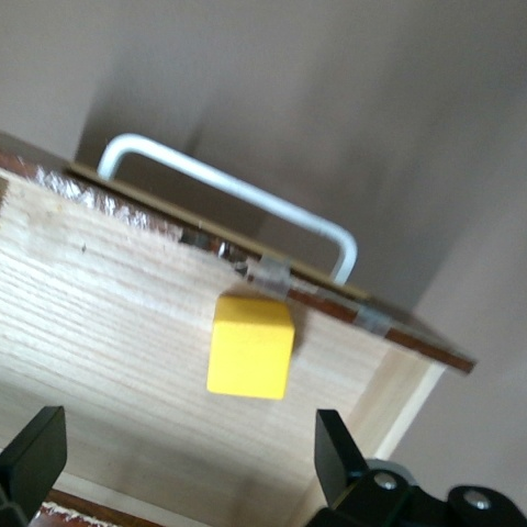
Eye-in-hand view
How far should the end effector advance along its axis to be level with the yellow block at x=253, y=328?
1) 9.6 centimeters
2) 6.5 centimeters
1)
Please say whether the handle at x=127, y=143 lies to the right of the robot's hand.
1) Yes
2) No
2)
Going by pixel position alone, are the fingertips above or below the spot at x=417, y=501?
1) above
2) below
1)
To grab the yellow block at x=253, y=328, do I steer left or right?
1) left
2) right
2)
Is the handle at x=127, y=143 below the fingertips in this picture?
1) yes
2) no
2)
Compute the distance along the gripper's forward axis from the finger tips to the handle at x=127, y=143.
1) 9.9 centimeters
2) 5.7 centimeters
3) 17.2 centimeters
1)
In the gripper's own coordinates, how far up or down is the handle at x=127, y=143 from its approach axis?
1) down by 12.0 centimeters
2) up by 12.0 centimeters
2)
